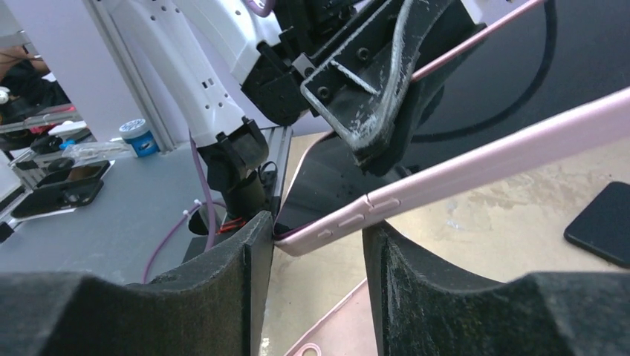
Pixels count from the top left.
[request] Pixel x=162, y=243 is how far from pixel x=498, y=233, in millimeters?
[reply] 477
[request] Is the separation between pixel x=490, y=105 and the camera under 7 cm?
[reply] no
